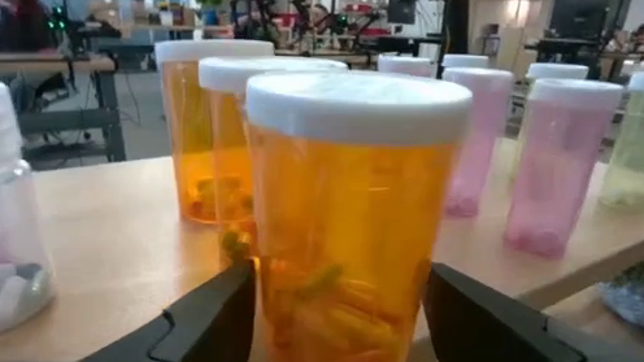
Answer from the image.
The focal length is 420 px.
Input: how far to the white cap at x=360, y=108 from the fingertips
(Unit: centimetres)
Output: 5.3 cm
